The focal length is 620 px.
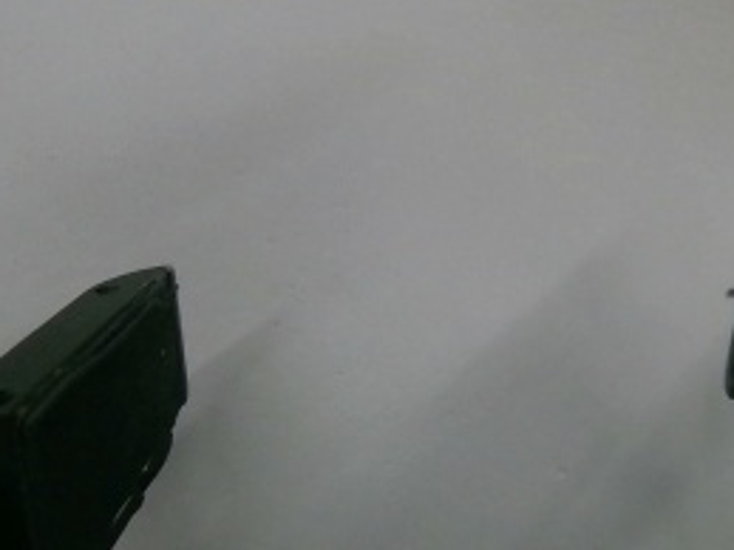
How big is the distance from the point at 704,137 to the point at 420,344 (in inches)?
3.48

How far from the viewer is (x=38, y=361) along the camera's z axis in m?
0.066

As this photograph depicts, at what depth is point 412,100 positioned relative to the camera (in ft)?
0.483

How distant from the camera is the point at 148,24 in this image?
15.7 centimetres

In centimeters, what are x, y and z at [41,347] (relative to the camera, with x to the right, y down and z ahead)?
(-3.6, 0.8, 6.9)

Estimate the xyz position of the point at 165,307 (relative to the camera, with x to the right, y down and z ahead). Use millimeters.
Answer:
(-27, 4, 85)

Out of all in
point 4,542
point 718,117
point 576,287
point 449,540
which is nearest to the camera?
point 4,542

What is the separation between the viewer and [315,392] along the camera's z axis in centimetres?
11.5

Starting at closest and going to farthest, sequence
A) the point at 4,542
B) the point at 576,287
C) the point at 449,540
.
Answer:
1. the point at 4,542
2. the point at 449,540
3. the point at 576,287

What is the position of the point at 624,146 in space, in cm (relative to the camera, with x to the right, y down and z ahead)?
(6.1, -3.1, 14.2)

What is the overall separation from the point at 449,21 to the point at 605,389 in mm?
102

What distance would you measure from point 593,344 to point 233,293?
72mm

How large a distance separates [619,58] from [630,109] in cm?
1.7

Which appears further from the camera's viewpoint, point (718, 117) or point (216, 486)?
point (718, 117)

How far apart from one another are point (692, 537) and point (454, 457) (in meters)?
0.043

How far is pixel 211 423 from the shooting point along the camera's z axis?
113 mm

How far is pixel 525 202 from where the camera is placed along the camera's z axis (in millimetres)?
135

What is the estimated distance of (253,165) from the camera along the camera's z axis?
0.138m

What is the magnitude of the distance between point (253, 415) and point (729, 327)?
9.6 centimetres

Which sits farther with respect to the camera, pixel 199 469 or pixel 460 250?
pixel 460 250

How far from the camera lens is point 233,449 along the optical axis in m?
0.111

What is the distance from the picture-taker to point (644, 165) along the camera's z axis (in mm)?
140

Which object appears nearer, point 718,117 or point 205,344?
point 205,344
